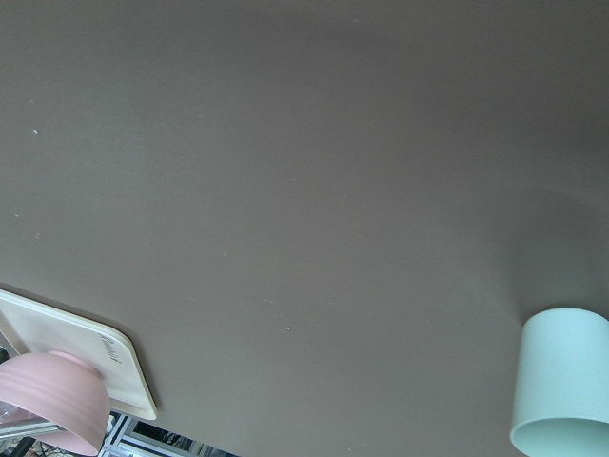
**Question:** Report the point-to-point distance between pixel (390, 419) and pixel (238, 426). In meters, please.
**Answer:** 0.277 m

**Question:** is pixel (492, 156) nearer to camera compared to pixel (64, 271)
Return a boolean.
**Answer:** true

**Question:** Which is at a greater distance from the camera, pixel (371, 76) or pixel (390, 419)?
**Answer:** pixel (390, 419)

